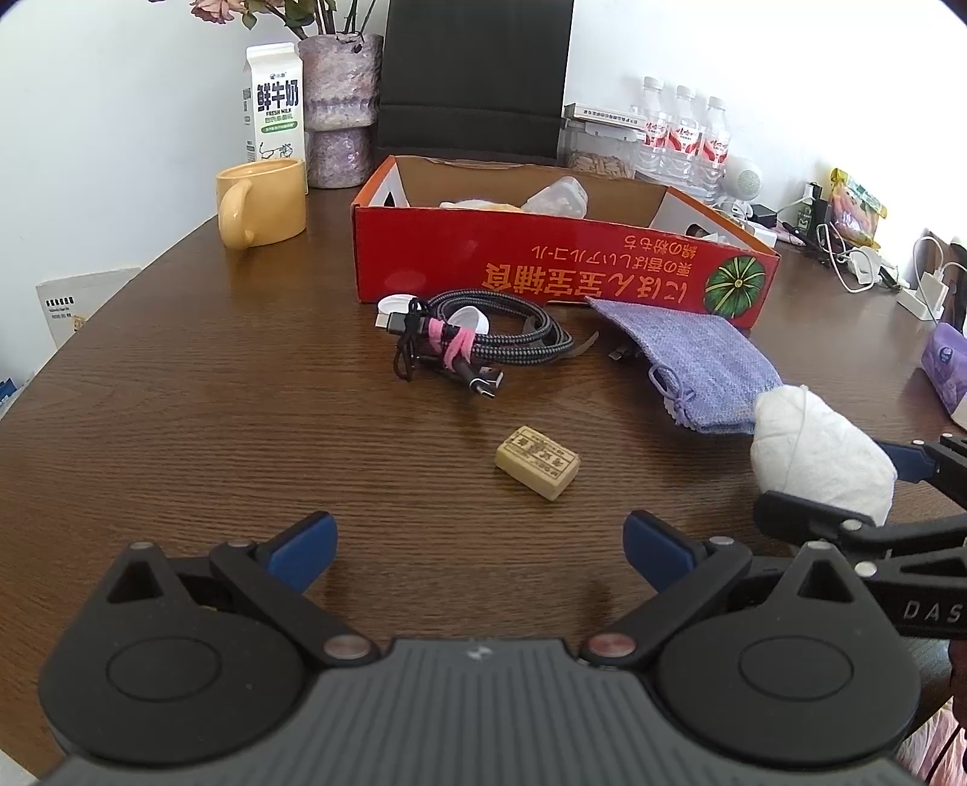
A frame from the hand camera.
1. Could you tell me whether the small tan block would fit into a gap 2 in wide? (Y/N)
Y.
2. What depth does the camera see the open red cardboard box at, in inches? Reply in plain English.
It's roughly 11.5 in from the lens.
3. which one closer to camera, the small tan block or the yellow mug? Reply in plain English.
The closer one is the small tan block.
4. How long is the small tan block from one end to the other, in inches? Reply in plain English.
About 1.3 in.
